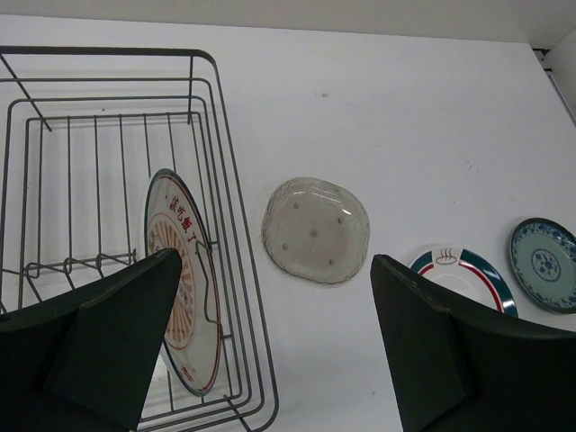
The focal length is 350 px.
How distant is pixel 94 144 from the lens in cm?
45.6

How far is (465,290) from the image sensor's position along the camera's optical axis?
497 millimetres

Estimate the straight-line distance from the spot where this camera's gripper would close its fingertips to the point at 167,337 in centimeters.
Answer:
16.9

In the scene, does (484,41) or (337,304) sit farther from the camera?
(484,41)

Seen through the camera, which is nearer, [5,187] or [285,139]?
[5,187]

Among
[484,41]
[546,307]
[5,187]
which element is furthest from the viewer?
[484,41]

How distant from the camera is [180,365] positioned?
0.274 metres

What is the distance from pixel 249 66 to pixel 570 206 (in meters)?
0.601

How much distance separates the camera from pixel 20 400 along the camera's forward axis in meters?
0.065

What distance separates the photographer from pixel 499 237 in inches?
21.68

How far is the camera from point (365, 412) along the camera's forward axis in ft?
1.349

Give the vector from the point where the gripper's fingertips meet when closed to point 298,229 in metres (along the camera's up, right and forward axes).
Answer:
(0.002, 0.020, 0.327)

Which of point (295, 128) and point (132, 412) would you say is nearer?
point (132, 412)

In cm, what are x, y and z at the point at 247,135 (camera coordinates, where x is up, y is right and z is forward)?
(12.2, -5.8, 51.6)

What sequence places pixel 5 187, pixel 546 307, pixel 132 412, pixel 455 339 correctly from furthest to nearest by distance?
1. pixel 546 307
2. pixel 5 187
3. pixel 132 412
4. pixel 455 339

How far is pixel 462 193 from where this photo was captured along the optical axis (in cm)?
56.7

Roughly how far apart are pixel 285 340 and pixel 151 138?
1.046ft

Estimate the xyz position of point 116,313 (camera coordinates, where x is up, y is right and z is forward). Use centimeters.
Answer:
(-2.6, -4.8, 9.8)

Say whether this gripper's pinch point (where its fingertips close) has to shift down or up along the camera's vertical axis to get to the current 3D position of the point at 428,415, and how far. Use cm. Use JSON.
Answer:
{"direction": "down", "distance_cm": 3.3}

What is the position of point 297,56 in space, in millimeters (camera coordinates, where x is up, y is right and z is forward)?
(277, 16, 598)

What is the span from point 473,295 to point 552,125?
1.413 ft

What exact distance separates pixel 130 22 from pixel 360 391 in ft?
2.051

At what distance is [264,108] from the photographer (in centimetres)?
54.1

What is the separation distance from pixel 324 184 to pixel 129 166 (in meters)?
0.265

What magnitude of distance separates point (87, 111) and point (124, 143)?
0.229ft

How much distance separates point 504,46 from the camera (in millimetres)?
748

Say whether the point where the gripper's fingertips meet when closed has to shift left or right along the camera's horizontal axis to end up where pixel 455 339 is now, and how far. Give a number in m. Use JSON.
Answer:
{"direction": "right", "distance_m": 0.042}
